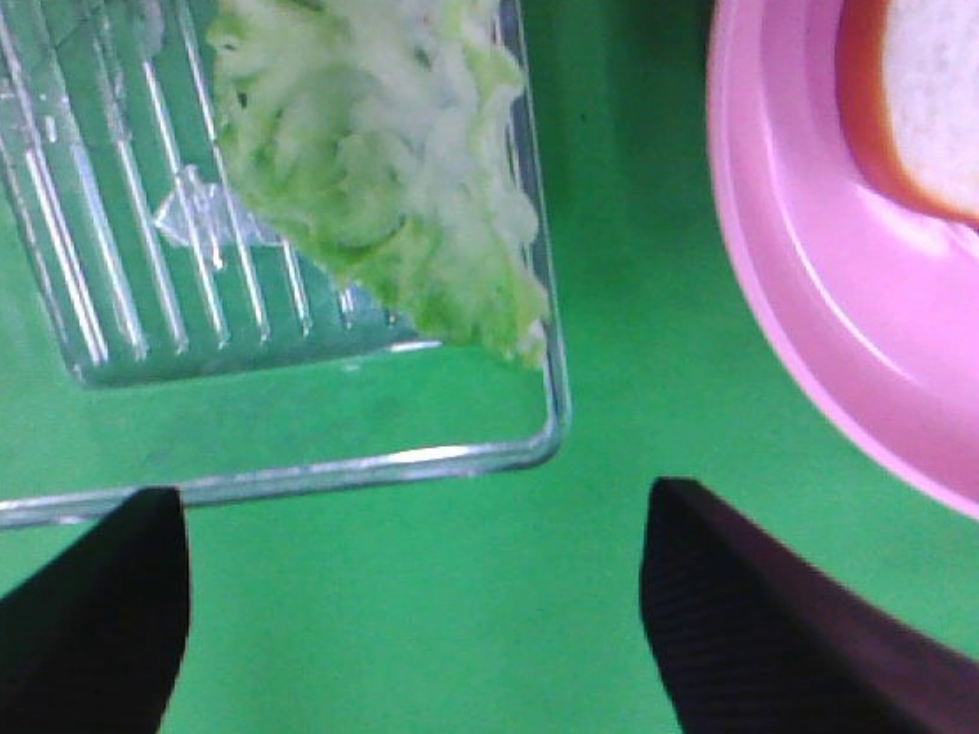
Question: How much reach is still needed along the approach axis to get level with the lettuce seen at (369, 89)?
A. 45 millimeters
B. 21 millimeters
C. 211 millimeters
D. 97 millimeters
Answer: D

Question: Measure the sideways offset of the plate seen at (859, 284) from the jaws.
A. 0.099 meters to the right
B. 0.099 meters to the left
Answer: A

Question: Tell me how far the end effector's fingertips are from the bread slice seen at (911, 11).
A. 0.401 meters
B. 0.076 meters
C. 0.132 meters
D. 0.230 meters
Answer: C

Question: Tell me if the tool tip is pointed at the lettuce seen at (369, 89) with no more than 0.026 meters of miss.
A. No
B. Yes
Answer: A

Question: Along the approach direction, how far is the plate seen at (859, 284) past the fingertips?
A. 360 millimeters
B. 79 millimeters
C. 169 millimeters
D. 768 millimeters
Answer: B

